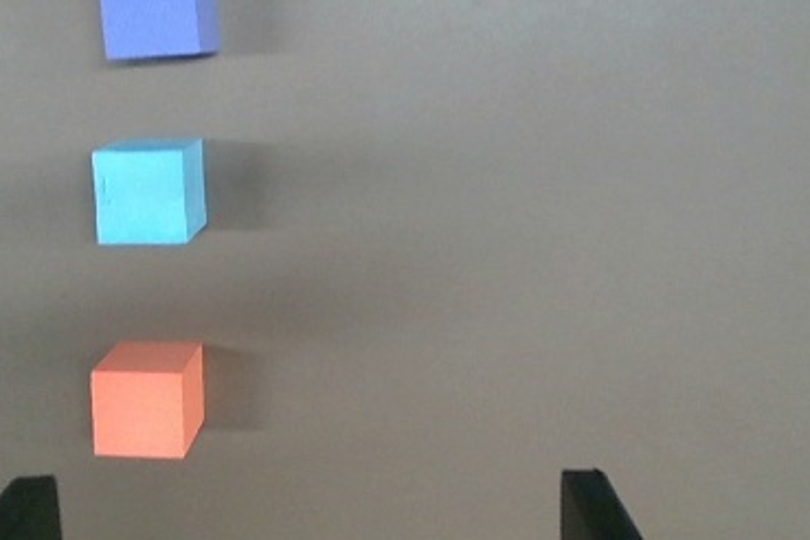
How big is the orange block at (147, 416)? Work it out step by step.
Actual size ≈ 8.0 cm
Edges: (147, 343), (147, 457)
Size in pixels = 457 − 343 = 114 px
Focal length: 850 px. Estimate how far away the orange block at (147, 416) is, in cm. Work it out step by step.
Distance from the camera = focal length × actual size / size in pixels = 850 × 8.0 / 114 = 59.6 cm
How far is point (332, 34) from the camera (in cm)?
58.1
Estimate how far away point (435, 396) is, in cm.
62.4
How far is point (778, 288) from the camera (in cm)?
59.8
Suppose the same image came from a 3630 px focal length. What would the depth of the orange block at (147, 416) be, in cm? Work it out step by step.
Distance from the camera = focal length × actual size / size in pixels = 3630 × 8.0 / 114 = 254.7 cm
